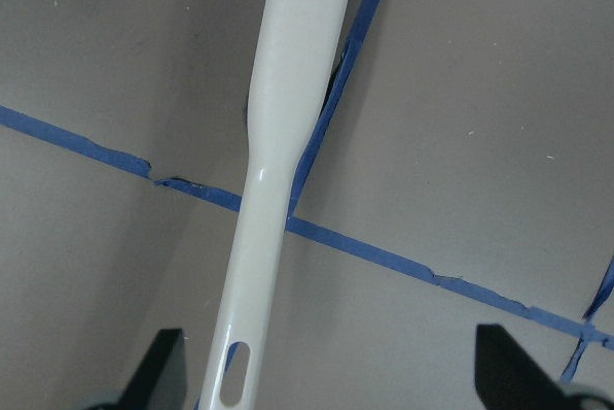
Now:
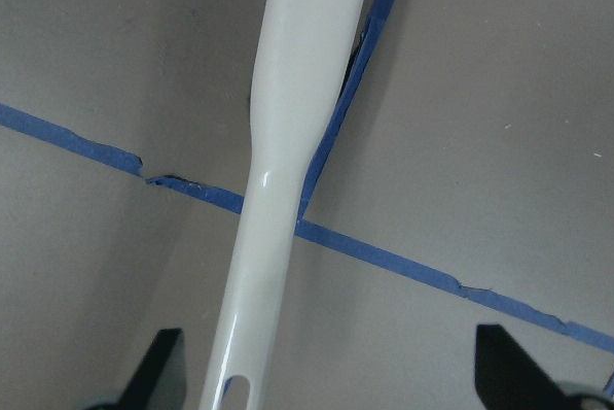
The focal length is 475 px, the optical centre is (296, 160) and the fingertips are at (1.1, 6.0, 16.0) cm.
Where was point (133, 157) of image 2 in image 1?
[143, 161]
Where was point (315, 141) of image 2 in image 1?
[304, 142]
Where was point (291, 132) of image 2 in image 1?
[283, 136]
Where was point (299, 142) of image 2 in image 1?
[290, 145]
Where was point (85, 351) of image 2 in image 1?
[97, 338]
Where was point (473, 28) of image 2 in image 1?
[438, 48]
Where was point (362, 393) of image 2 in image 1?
[348, 374]
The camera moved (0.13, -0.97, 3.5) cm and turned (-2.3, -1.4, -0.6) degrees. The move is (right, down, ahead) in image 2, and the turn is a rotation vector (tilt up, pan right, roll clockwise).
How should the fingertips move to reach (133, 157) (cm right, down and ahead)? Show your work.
In image 1: (143, 161)
Lens distortion: small
With the camera's turn undone = (143, 161) rotated by (2.3, 1.4, 0.6) degrees = (156, 140)
Disparity in x = 156 − 133 = 23 px
Pixels from centre = 156 − 296 = -140 px
Depth = (focal length × move right − pixels from centre × move ahead) / disparity = (475 × 0.13 − (-140) × 3.5) / 23 = (61.75 − (-490)) / 23 = 551.75 / 23 = 24.0 cm
Right of the camera = (x − centre x) × depth / focal length = (133 − 296) × 24.0 / 475 = -8.2 cm
Down from the camera = (y − centre y) × depth / focal length = (157 − 160) × 24.0 / 475 = -0.2 cm
Offset = (right, down, depth) − fingertips = (-8.2, -0.2, 24.0) − (1.1, 6.0, 16.0) = (-9.3, -6.2, 8.0) cm
Would closing now pinch that exact spot? no
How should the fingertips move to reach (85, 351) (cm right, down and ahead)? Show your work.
In image 1: (97, 338)
Lens distortion: small
With the camera's turn undone = (97, 338) rotated by (2.3, 1.4, 0.6) degrees = (111, 313)
Disparity in y = 313 − 351 = -38 px
Pixels from centre = 313 − 160 = 153 px
Depth = (focal length × move down − pixels from centre × move ahead) / disparity = (475 × (-0.97) − 153 × 3.5) / (-38) = (-460.75 − 535.5) / (-38) = -996.25 / (-38) = 26.2 cm
Right of the camera = (x − centre x) × depth / focal length = (85 − 296) × 26.2 / 475 = -11.6 cm
Down from the camera = (y − centre y) × depth / focal length = (351 − 160) × 26.2 / 475 = 10.5 cm
Offset = (right, down, depth) − fingertips = (-11.6, 10.5, 26.2) − (1.1, 6.0, 16.0) = (-12.7, 4.5, 10.2) cm
Would closing now pinch that exact spot? no
